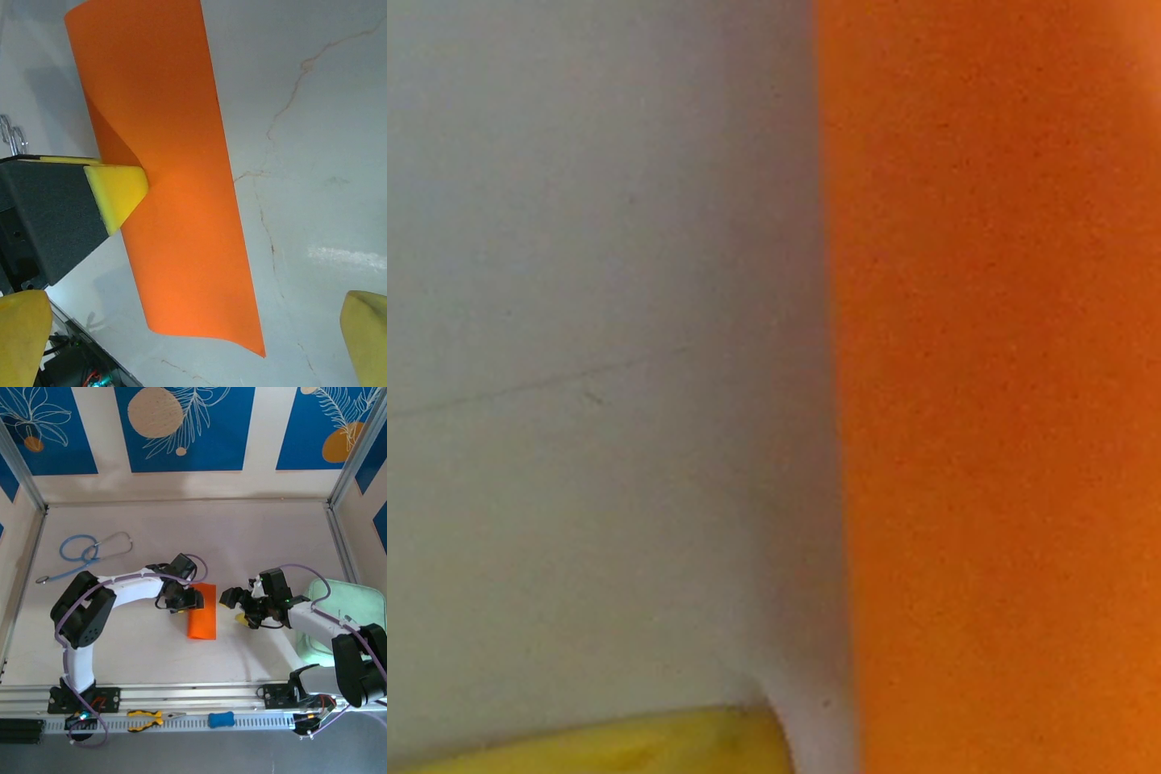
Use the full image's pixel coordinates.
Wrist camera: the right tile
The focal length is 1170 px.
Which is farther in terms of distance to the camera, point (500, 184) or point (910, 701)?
point (910, 701)

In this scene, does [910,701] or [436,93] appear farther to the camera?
[910,701]

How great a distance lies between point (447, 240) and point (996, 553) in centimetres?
4.5

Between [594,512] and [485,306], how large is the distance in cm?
1.6

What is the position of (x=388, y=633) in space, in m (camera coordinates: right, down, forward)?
(-0.024, 0.016, 0.082)

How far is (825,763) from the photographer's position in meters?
0.095

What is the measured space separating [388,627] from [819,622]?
0.029 meters

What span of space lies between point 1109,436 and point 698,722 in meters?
0.037

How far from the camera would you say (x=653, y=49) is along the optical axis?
0.228 ft

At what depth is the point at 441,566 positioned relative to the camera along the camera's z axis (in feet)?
0.265

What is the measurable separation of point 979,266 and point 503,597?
39 mm

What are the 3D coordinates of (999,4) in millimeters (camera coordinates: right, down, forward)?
(14, -25, 72)

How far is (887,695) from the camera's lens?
0.304 feet

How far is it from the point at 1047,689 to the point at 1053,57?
5.2 centimetres

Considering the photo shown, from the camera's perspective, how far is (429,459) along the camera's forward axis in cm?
7.7

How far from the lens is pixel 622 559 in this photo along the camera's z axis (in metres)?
0.083

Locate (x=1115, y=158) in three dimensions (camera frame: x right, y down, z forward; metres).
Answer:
(0.024, -0.016, 0.078)

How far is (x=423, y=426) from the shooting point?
3.01 inches

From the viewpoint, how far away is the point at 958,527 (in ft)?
0.286

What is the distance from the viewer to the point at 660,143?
7.2 centimetres
